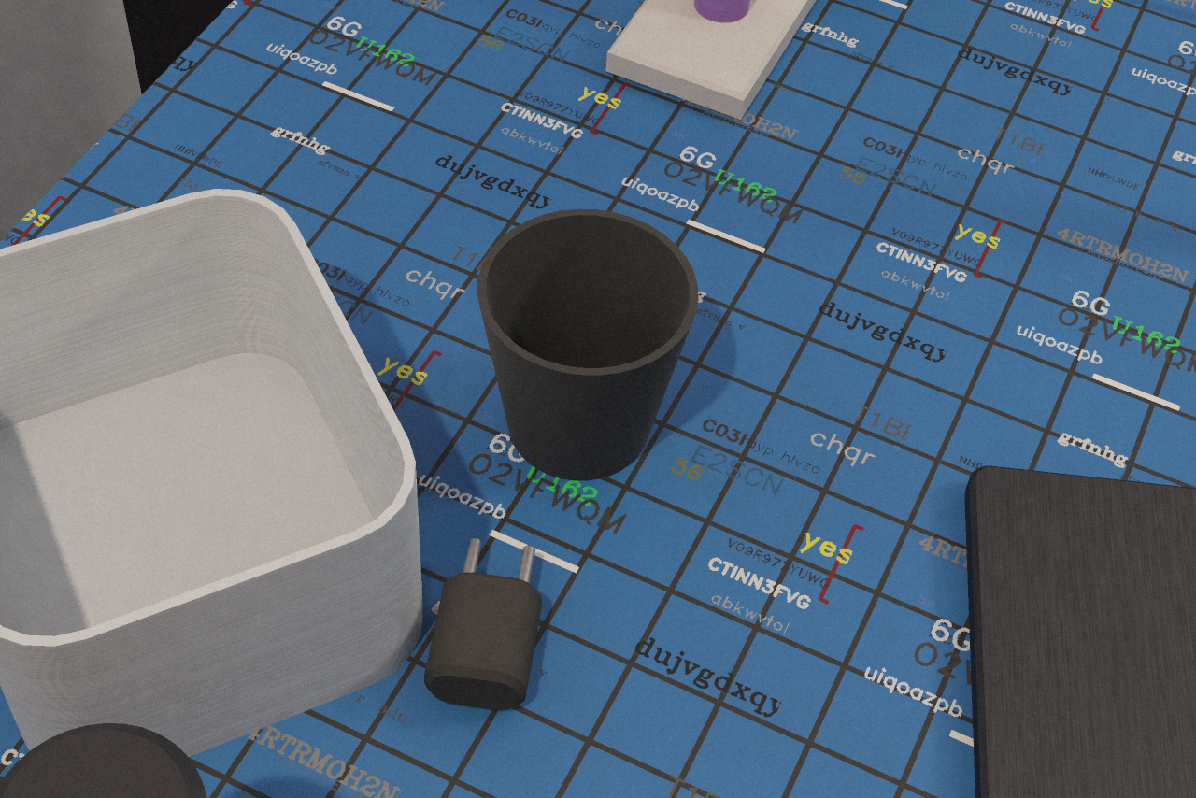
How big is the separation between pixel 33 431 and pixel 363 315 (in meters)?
0.132

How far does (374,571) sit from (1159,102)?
447 mm

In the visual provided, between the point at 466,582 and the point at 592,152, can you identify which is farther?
the point at 592,152

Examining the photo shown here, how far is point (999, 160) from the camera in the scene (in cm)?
77.6

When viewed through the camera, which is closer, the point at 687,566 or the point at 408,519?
the point at 408,519

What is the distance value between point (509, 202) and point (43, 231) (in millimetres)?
188

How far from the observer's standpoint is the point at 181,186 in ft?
2.434

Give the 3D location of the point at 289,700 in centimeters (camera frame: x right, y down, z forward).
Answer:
(-10.1, 9.8, 58.7)

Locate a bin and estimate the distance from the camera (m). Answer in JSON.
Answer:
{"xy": [192, 476], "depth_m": 0.649}

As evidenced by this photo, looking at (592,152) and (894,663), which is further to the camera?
(592,152)

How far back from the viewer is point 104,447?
2.149 feet

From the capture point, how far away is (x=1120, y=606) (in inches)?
24.57

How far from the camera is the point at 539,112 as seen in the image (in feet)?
2.559

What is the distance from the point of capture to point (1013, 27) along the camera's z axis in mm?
831

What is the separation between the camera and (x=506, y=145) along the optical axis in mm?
766

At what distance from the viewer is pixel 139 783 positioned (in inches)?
17.09

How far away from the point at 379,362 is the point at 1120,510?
0.281 meters

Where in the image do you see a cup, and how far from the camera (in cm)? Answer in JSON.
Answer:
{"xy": [584, 320], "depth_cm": 67.1}

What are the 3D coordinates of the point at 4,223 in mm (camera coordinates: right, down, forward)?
(-410, -121, 1240)
